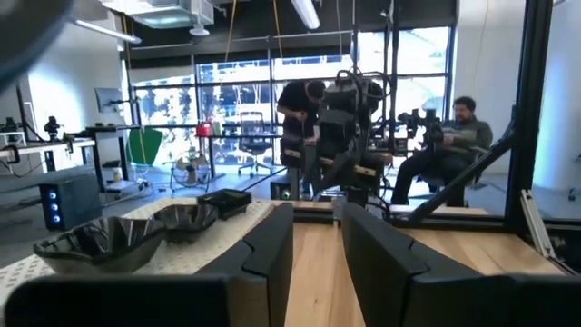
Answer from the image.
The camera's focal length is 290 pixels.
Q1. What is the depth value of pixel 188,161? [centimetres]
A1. Roughly 422.6 centimetres from the viewpoint.

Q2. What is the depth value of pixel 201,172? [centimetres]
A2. Roughly 428.3 centimetres from the viewpoint.

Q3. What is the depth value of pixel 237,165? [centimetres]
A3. Roughly 482.5 centimetres from the viewpoint.

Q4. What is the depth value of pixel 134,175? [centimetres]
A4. Roughly 449.7 centimetres from the viewpoint.

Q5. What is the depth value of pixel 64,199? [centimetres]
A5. Roughly 286.6 centimetres from the viewpoint.

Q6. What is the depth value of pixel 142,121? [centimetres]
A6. Roughly 472.6 centimetres from the viewpoint.

